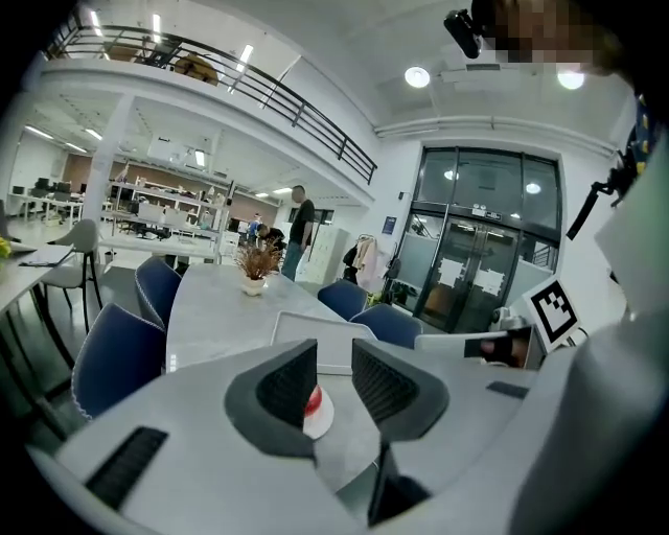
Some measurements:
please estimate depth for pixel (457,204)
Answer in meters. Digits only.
2.895

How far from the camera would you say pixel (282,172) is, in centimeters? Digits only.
373.3

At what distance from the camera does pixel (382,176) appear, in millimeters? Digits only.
3922

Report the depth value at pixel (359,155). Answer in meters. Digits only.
3.604

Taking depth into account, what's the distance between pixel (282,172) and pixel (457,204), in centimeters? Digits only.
434.5

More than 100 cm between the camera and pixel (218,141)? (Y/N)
Y

